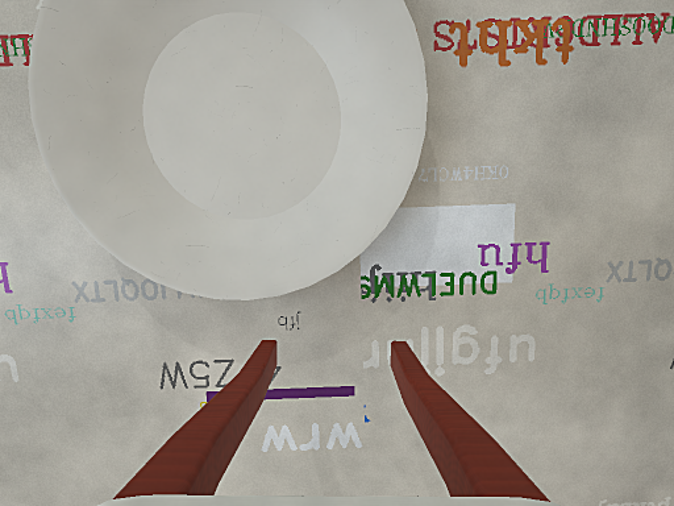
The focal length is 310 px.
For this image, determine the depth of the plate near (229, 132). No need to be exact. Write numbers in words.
Sixteen centimetres.
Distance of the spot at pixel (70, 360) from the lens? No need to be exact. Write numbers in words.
Eighteen centimetres.
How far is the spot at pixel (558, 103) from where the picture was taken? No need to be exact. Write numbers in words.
Sixteen centimetres.
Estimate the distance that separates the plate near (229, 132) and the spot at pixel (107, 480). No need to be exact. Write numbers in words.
Twenty-two centimetres.
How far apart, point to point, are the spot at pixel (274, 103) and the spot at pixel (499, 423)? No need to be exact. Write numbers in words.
Twenty-two centimetres.
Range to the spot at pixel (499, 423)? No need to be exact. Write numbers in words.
Nineteen centimetres.
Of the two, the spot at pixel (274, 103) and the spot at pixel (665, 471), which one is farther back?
The spot at pixel (665, 471).
